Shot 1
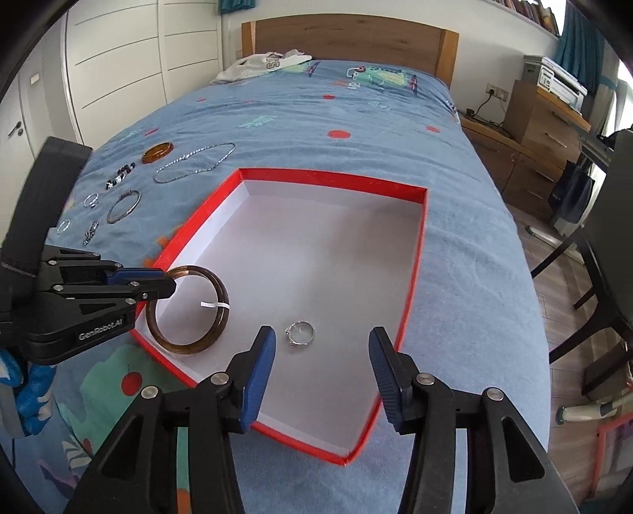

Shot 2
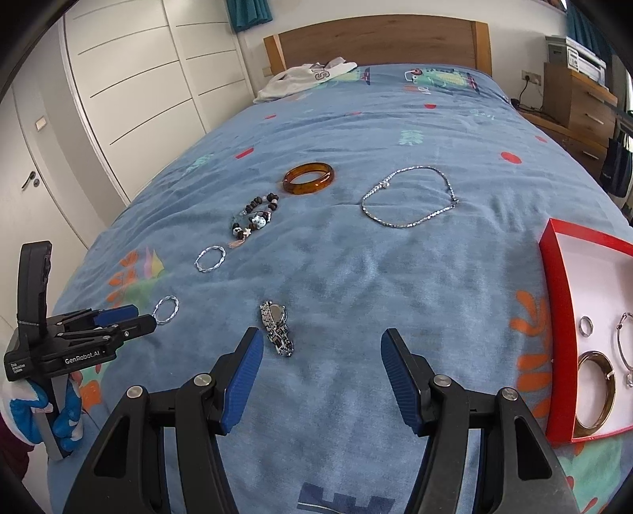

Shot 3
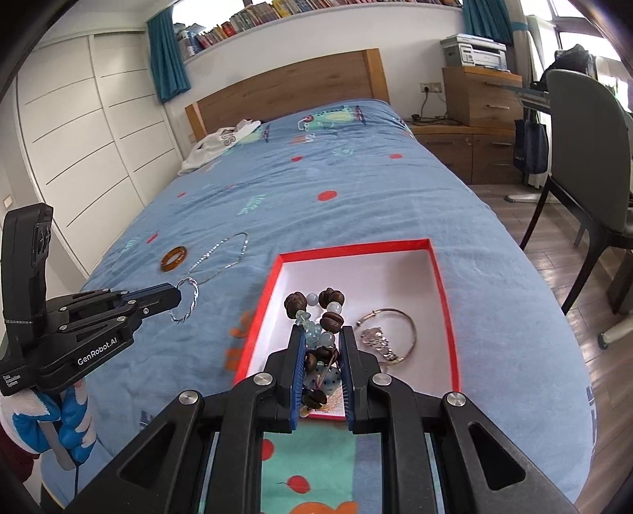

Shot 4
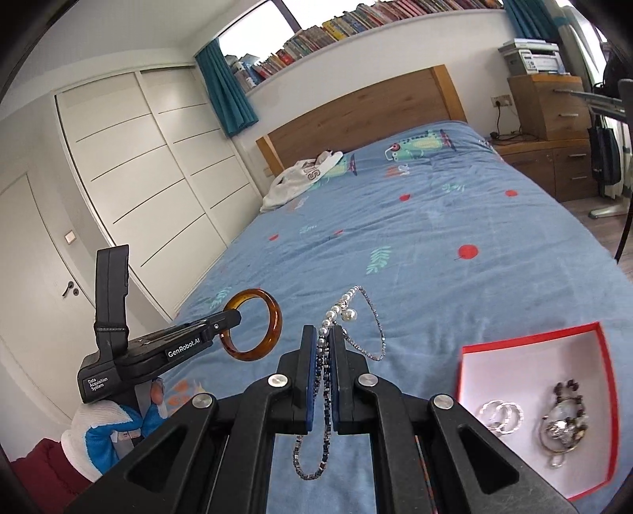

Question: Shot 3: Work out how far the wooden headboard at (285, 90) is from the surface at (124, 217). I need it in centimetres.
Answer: distance from the wooden headboard at (285, 90) to the surface at (124, 217) is roughly 143.2 cm

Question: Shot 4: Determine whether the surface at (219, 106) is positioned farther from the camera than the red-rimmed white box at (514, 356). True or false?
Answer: True

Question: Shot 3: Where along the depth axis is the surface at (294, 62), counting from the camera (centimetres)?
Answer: From the lens, the surface at (294, 62) is about 126.3 cm away.

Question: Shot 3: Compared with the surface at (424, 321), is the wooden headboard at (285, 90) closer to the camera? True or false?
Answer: False

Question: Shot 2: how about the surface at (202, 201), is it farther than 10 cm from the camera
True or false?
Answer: True

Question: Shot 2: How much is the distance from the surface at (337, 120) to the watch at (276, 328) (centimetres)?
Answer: The surface at (337, 120) and the watch at (276, 328) are 53.2 cm apart.

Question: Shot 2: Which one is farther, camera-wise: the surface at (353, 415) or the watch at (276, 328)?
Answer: Between the surface at (353, 415) and the watch at (276, 328), the greater distance from the camera belongs to the watch at (276, 328).

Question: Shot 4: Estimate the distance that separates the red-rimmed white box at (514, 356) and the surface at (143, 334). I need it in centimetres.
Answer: In the real scene, the red-rimmed white box at (514, 356) and the surface at (143, 334) are separated by 206.5 cm, point to point.

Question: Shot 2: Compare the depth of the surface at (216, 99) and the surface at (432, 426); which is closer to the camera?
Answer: From the camera's viewpoint, the closer of the surface at (216, 99) and the surface at (432, 426) is the surface at (432, 426).

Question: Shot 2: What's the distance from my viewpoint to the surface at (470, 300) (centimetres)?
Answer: The depth of the surface at (470, 300) is 16.7 cm.

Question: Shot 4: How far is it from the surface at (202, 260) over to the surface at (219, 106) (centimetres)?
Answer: Measured point to point, the surface at (202, 260) and the surface at (219, 106) are 137.6 cm apart.

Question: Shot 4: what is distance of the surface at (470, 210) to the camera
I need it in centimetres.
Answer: The surface at (470, 210) lies at roughly 53.4 cm from the camera.

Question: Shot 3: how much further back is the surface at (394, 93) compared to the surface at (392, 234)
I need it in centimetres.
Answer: Seen from the camera, the surface at (394, 93) lies further off than the surface at (392, 234) by about 101.3 cm.

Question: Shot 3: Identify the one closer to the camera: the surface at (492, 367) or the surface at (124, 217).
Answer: When the surface at (492, 367) and the surface at (124, 217) are compared by distance to the camera, the closer is the surface at (492, 367).

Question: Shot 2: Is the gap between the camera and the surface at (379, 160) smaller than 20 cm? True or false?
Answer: False

